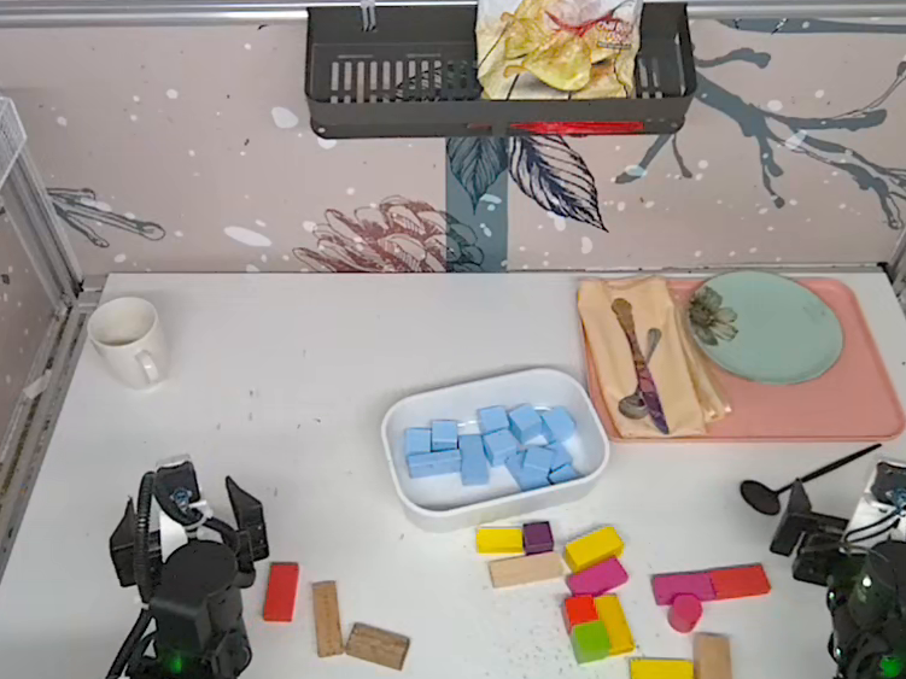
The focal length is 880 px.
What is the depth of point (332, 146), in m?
1.120
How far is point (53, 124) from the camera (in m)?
1.075
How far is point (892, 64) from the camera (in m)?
1.031
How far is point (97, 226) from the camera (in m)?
1.200
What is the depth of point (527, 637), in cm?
89.8
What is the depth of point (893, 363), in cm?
112.2
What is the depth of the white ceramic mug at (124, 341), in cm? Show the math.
Actual size: about 11.0 cm
Opposite edges: (124, 296), (124, 386)
Size in pixels = 386 - 296 = 90 px
Depth = focal length * actual size / size in pixels = 880 * 11.0 / 90 = 107.6 cm
